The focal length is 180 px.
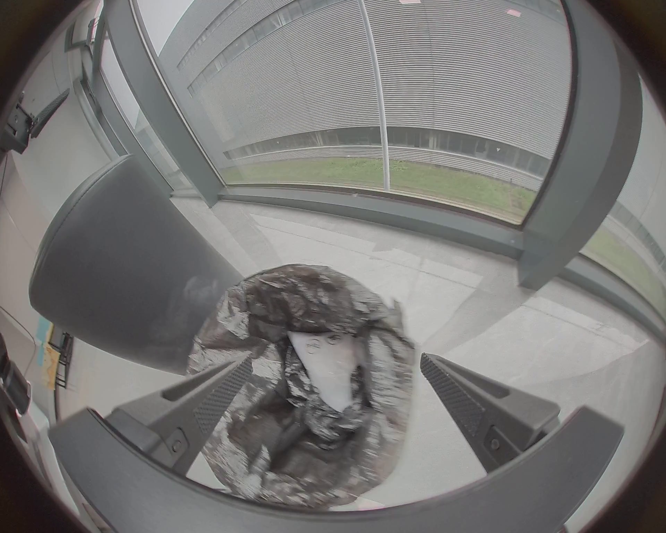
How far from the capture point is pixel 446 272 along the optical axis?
390 millimetres

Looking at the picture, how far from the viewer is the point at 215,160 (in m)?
0.80

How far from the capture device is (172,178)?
4.455 feet

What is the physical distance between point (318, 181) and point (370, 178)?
0.20 metres

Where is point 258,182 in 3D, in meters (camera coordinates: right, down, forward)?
(-0.351, -0.414, 0.790)

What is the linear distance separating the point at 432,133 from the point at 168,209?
0.57 meters

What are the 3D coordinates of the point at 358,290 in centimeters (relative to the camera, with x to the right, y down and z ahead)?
(2.5, 2.0, 16.1)

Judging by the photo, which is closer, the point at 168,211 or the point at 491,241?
the point at 168,211

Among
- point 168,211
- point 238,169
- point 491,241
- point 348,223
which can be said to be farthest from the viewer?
point 238,169

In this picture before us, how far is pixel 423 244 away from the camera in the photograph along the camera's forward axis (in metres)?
0.45

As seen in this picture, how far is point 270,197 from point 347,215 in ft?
1.16

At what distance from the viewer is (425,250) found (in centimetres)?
43.6

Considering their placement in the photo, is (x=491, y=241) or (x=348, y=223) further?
(x=348, y=223)

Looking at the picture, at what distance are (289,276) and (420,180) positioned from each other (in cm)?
45.6

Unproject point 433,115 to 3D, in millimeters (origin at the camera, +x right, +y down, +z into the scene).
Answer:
(228, -339, 294)

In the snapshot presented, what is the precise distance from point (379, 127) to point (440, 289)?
42.6cm

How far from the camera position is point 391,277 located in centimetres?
42.0

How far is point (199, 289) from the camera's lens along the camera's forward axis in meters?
0.27

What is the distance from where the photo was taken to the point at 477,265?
1.228 feet

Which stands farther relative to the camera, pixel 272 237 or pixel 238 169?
pixel 238 169

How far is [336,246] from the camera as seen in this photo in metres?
0.51

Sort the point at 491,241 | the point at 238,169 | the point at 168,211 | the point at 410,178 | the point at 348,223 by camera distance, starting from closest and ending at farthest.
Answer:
the point at 168,211 < the point at 491,241 < the point at 410,178 < the point at 348,223 < the point at 238,169

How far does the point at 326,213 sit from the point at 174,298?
1.630ft
